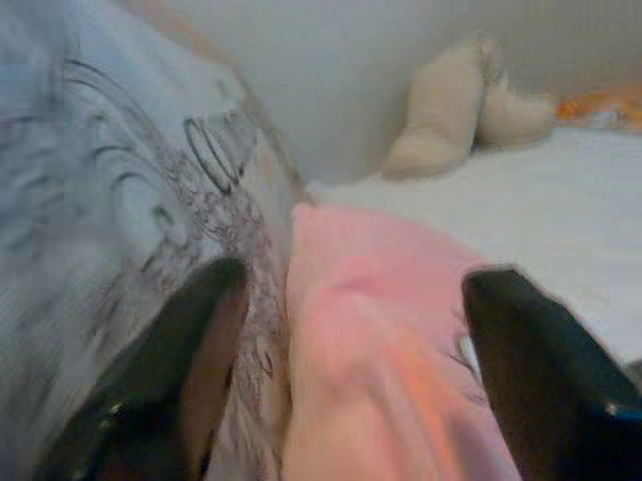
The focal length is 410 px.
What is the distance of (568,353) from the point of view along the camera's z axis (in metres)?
0.07

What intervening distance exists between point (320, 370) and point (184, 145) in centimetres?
17.2

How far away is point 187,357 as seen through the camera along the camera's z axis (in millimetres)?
66

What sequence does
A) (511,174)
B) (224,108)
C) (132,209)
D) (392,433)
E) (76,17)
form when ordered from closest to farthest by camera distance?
(392,433), (132,209), (76,17), (224,108), (511,174)

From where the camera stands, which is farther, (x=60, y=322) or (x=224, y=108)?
(x=224, y=108)

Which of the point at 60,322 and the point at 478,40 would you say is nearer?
the point at 60,322

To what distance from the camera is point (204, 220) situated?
0.22 metres

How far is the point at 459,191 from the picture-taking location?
872mm

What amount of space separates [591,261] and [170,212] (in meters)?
0.55

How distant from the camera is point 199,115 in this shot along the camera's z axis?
338 mm

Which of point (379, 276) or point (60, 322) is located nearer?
point (60, 322)

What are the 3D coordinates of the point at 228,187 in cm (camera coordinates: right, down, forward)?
(-7.3, -4.1, 31.0)

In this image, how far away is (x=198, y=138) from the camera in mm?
298

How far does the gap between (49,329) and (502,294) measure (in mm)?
96

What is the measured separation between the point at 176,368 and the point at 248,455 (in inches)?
3.70

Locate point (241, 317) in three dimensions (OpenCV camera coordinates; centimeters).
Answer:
(-2.0, 1.8, 10.1)

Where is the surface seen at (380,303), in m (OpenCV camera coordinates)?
(0.026, 0.028, 0.192)

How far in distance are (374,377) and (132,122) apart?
0.525 feet

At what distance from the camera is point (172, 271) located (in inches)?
6.11

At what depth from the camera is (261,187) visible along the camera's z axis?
0.44 meters

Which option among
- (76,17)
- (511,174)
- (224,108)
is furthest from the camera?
(511,174)

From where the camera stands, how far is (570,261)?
55.1cm

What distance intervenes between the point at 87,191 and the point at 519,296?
0.414 ft
